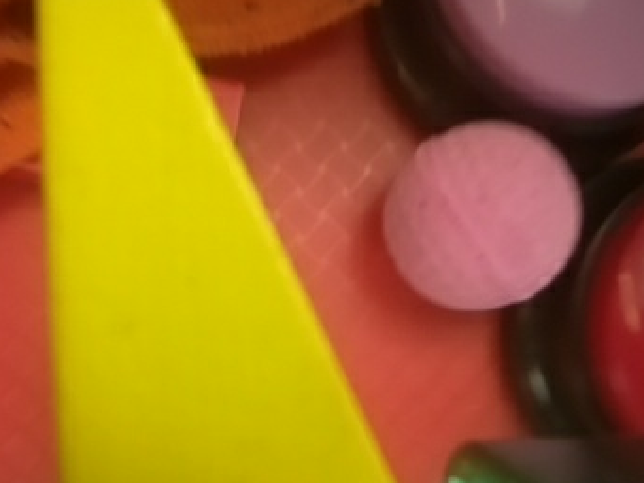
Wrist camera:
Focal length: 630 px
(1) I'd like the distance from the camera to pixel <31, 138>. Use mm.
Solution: 132 mm
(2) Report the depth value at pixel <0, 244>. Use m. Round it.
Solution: 0.15 m
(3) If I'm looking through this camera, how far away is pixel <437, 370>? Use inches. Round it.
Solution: 6 in
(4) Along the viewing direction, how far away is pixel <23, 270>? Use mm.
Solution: 146 mm
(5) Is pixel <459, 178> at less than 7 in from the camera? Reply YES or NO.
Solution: YES
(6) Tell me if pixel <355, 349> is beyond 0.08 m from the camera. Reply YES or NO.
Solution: YES
